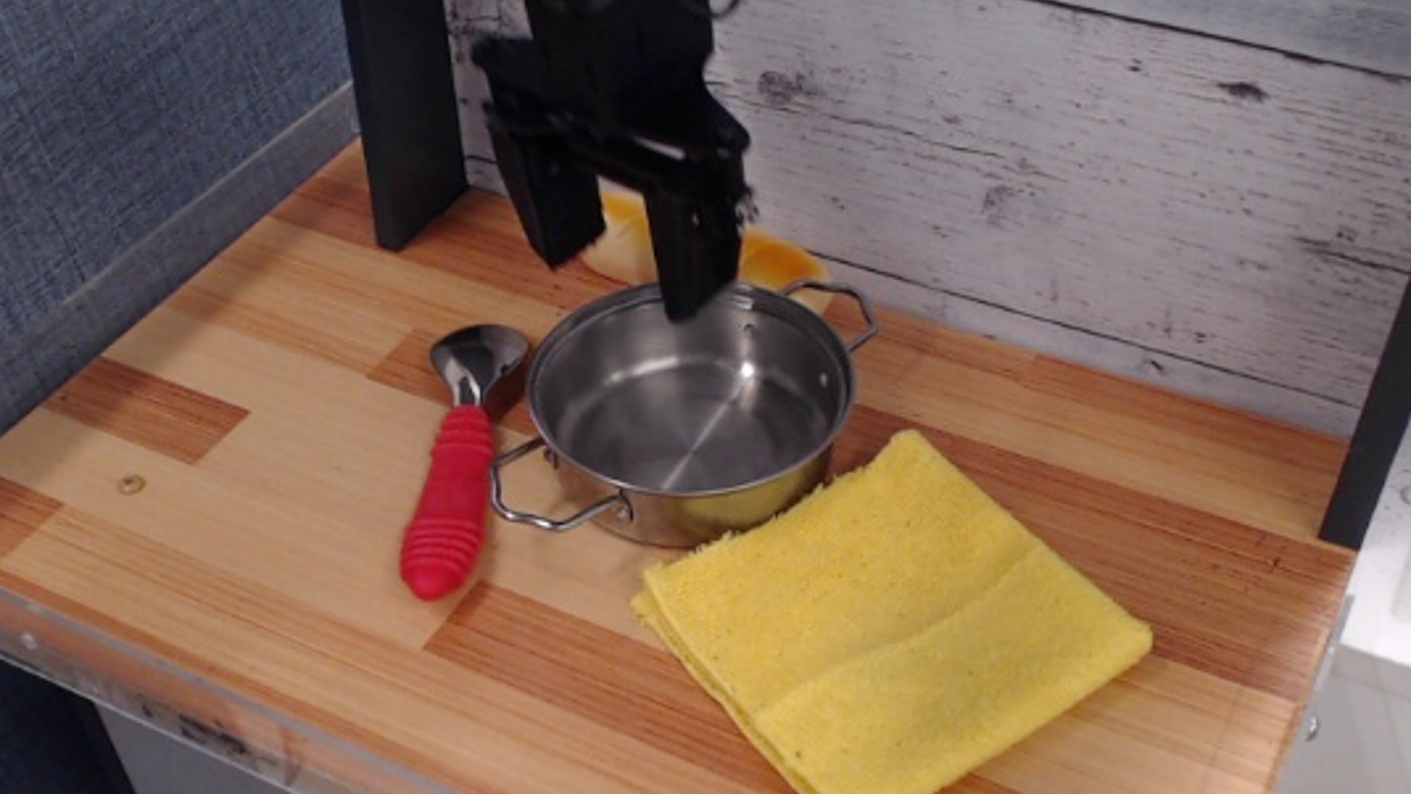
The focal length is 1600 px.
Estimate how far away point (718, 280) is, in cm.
49.2
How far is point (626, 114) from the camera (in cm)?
45.1
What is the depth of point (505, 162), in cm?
49.2
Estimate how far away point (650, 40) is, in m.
0.45
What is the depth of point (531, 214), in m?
0.50
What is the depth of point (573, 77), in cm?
44.8
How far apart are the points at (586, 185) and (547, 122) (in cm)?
3.2
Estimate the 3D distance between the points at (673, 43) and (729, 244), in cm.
6.1
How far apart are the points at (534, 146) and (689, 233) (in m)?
0.06
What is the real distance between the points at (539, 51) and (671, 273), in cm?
7.2
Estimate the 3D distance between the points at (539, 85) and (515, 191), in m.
0.04
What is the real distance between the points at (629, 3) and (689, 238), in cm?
6.6
